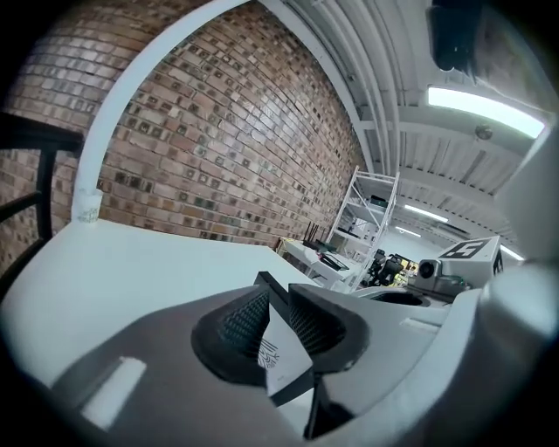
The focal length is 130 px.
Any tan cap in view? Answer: No
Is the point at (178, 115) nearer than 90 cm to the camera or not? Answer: Yes
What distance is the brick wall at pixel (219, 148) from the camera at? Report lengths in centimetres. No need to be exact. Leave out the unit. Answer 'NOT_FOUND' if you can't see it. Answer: 61
